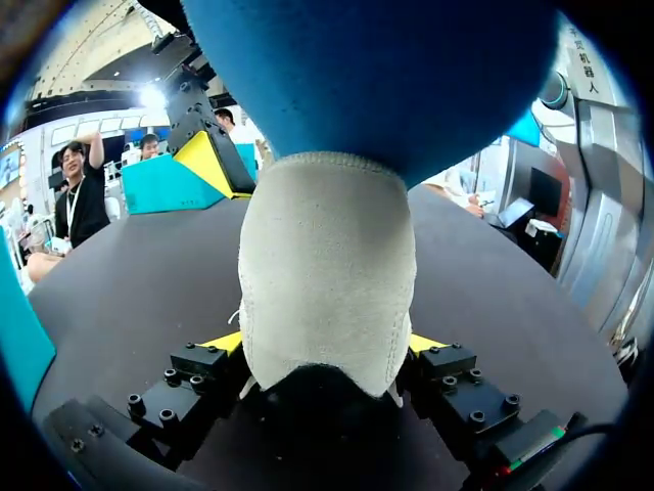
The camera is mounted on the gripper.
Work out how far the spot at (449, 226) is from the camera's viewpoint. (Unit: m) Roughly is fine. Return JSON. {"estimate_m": 0.36}
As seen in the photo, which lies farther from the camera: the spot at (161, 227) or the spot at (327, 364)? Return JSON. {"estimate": "spot at (161, 227)"}
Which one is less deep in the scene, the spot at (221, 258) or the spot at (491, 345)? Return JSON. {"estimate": "spot at (491, 345)"}
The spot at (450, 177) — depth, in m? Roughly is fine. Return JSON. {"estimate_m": 1.03}
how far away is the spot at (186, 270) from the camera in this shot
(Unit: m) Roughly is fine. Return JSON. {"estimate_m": 0.21}
